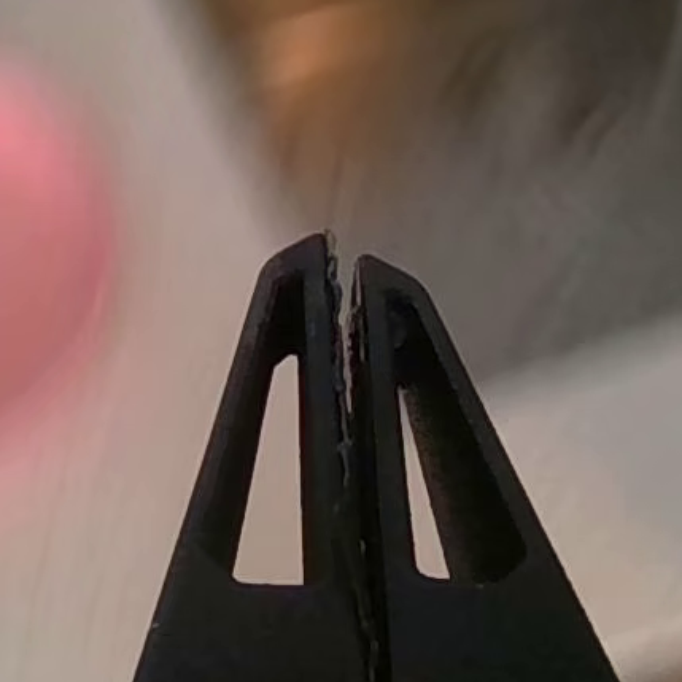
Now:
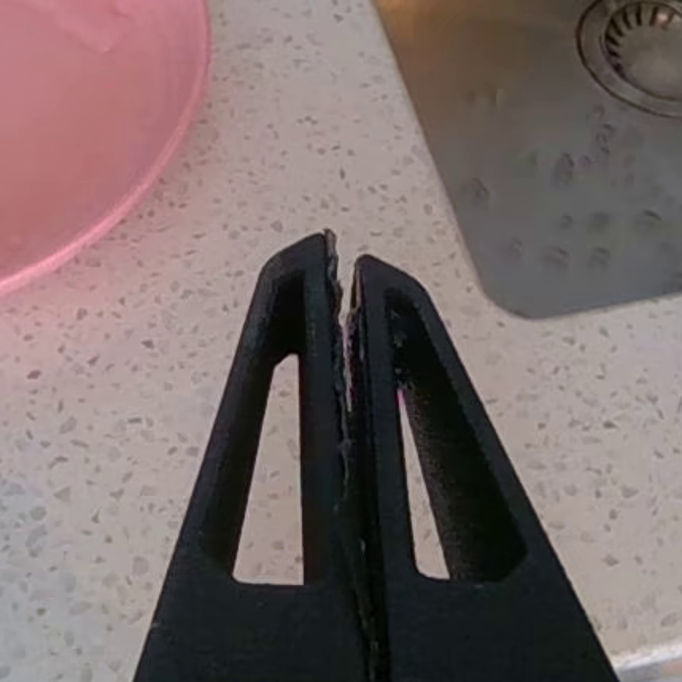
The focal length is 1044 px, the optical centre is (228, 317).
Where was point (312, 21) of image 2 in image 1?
[201, 165]
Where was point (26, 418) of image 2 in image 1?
[6, 559]
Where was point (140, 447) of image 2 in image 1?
[104, 571]
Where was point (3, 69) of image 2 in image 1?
out of view
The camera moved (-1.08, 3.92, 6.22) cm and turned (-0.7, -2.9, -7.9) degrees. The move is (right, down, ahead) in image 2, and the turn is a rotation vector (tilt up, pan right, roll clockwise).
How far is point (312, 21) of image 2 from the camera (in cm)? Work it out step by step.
Same point in image 1: (201, 165)
Lens distortion: small
Corrected for the turn = (201, 165) rotated by (0.7, 2.9, 7.9) degrees = (276, 153)
Parallax in y = 153 - 21 = 132 px
Pixels from centre = 153 - 317 = -164 px
Depth = (focal length * move down - pixels from centre * move ahead) / parallax = (1044 * 3.92 - (-164) * 6.22) / 132 = (4092.48 - (-1020.08)) / 132 = 5112.56 / 132 = 38.7 cm
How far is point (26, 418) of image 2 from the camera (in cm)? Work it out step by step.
Same point in image 1: (6, 559)
Lens distortion: small
Corrected for the turn = (6, 559) rotated by (0.7, 2.9, 7.9) degrees = (31, 515)
Parallax in y = 515 - 418 = 97 px
Pixels from centre = 515 - 317 = 198 px
Depth = (focal length * move down - pixels from centre * move ahead) / parallax = (1044 * 3.92 - 198 * 6.22) / 97 = (4092.48 - 1231.56) / 97 = 2860.92 / 97 = 29.5 cm
